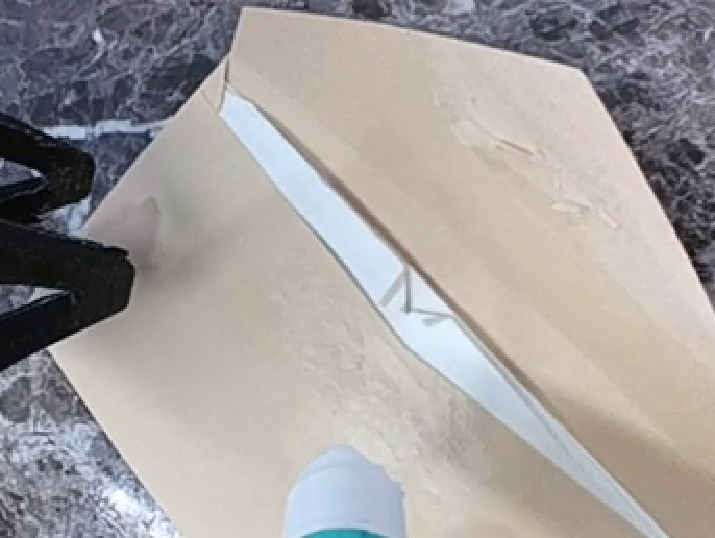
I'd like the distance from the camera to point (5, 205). 7.5 inches
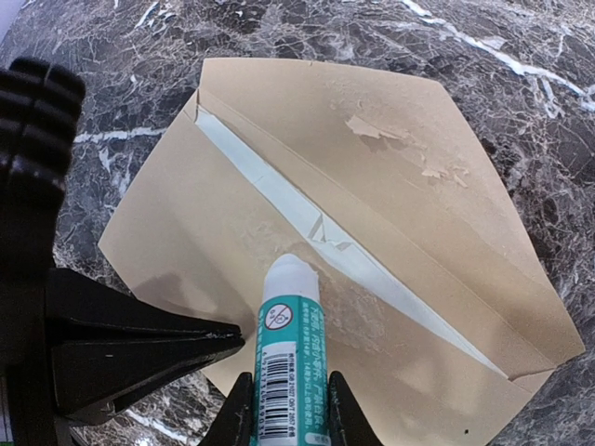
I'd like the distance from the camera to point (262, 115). 5.7 inches
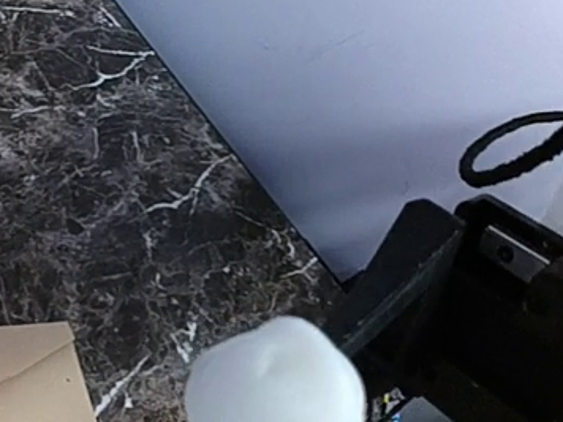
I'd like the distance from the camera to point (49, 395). 13.1 inches
